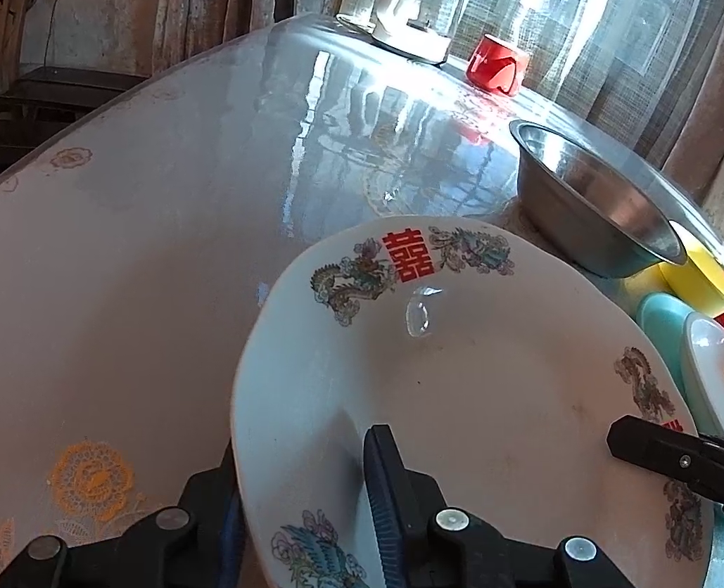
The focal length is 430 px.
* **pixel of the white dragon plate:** column 461, row 366
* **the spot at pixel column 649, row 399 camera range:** 16.6 centimetres
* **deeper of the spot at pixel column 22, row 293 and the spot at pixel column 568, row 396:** the spot at pixel column 568, row 396
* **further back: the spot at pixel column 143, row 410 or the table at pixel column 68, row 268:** the table at pixel column 68, row 268
